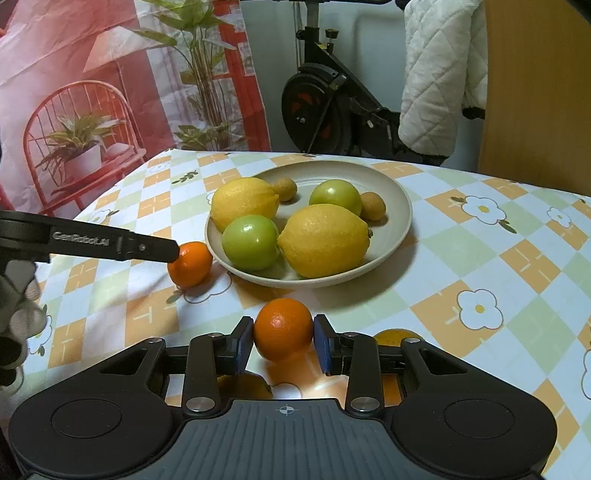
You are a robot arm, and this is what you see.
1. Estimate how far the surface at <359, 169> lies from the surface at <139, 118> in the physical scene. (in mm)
They're about 840 mm apart.
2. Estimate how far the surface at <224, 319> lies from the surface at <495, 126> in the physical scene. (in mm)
They're about 539 mm apart.
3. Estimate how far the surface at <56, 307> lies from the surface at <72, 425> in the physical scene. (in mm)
They're about 319 mm apart.
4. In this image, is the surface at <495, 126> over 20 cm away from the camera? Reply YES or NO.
YES
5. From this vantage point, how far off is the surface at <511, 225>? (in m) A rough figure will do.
Looks like 0.24 m.
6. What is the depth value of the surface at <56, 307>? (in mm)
About 238 mm.
